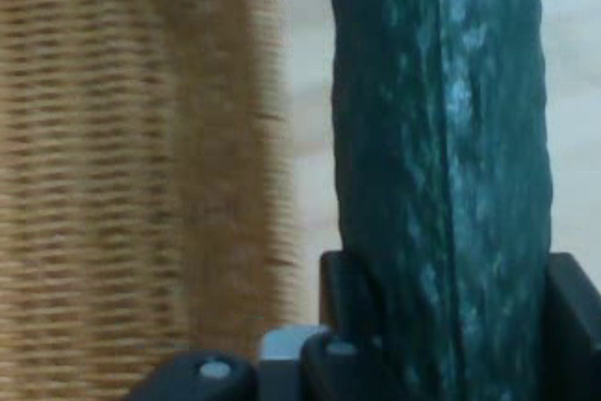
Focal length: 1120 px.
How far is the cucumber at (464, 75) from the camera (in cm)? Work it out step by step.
Actual size ≈ 3.1 cm
Opposite edges: (335, 79), (544, 73)
Size in pixels = √((544 - 335)² + (79 - 73)²) = 209 px
Depth = focal length × actual size / size in pixels = 1120 × 3.1 / 209 = 16.6 cm
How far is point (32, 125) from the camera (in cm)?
41.3
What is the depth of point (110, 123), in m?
0.409
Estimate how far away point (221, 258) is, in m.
0.386
